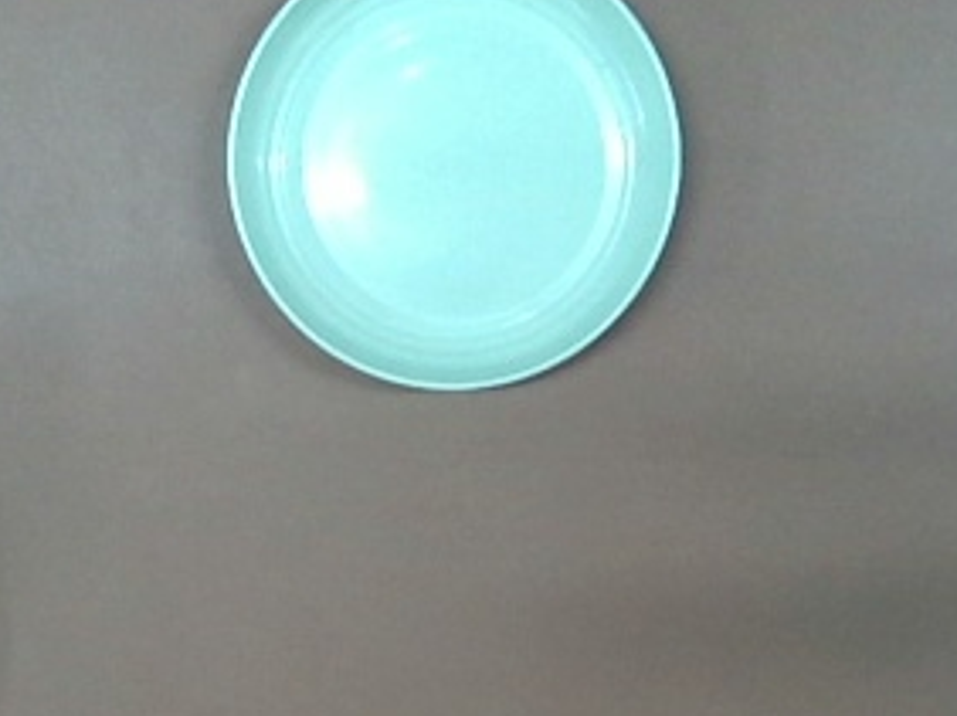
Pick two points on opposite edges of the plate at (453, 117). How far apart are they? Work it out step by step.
Actual span ≈ 20.0 cm
Edge pixels: (229, 157), (680, 157)
Span in the image = 680 - 229 = 451 px
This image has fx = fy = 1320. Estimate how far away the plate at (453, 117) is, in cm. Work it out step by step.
Depth = focal length · actual span / span in the image = 1320 · 20.0 / 451 = 58.5 cm
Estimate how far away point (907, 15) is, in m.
0.59
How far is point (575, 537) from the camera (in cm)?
62.9
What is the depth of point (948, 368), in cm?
61.2
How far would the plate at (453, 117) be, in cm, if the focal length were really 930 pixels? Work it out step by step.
Depth = focal length · actual span / span in the image = 930 · 20.0 / 451 = 41.2 cm
